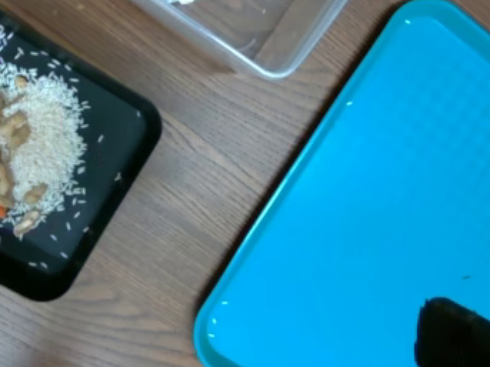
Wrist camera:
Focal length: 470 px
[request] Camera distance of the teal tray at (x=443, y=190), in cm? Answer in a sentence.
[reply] Relative to the camera, the teal tray sits at a depth of 46.5 centimeters.
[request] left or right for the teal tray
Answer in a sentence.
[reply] To center on the teal tray, the arm must translate right.
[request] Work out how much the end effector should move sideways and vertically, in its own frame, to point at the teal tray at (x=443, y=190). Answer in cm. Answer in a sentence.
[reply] The in-plane displacement from the gripper axis to the teal tray at (x=443, y=190) amounts to 24.5 centimeters to the right and 16.8 centimeters down.
